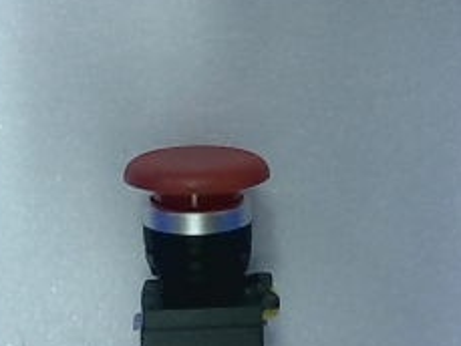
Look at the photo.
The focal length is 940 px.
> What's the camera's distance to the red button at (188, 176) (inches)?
9 inches
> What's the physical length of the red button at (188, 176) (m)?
0.04 meters
